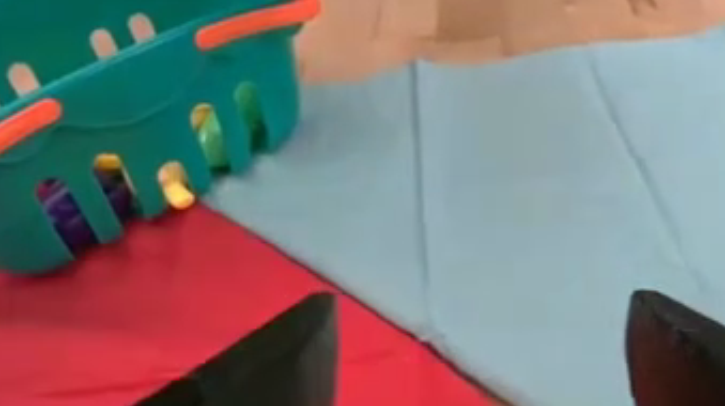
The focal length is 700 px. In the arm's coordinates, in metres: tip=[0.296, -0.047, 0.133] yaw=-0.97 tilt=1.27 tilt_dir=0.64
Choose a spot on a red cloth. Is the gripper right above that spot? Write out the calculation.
Red cloth: at (60, 347)
Spot straight below the gripper: below the image
Offset right in the image ~ -0.173 m
Offset up in the image ~ 0.117 m
Image right, in the arm's axes = (cos(yaw), sin(yaw)) = (cos(-0.97), sin(-0.97)) = (0.565, -0.825)
Image up, in the arm's axes = (-sin(yaw), cos(yaw)) = (0.825, 0.565)
Move = offset right * image right + offset up * image up = -0.173 * (0.565, -0.825) + 0.117 * (0.825, 0.565) = (-0.001, 0.209) m
Target = tip + move = (0.296, -0.047) + (-0.001, 0.209) = (0.295, 0.162) m
Length of the move = sqrt((-0.001)**2 + 0.209**2) = 0.209 m
Lined up (within 0.02 m)? 0.209 >= 0.02, so no
